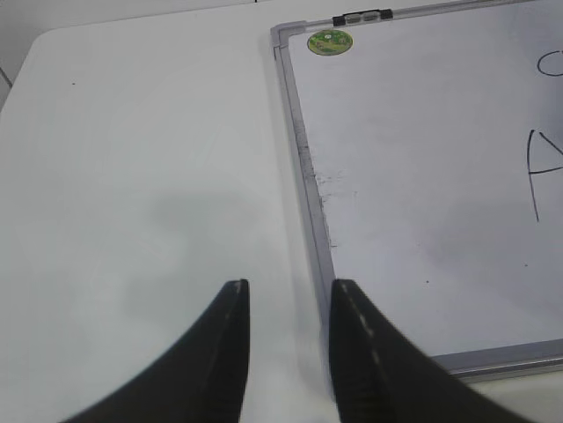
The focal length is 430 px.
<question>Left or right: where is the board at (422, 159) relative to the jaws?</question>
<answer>right</answer>
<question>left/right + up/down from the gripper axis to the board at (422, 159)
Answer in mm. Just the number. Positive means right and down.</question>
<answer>128, 37</answer>
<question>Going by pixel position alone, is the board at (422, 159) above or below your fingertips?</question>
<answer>above</answer>
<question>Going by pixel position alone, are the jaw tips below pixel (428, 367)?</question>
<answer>no</answer>
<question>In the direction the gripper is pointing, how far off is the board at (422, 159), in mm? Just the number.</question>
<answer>297</answer>
